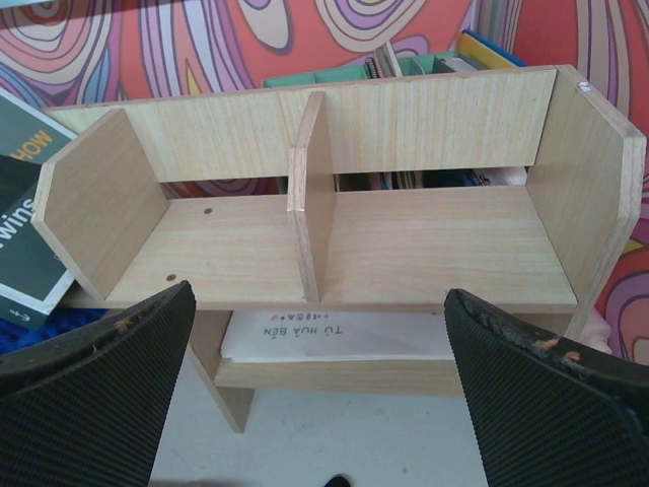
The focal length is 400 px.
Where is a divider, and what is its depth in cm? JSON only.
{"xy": [311, 192], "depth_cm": 27.6}
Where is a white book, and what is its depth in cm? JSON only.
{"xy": [260, 337], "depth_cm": 42.8}
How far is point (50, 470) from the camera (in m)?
0.07
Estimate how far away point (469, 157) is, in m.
0.36
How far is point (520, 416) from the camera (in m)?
0.09
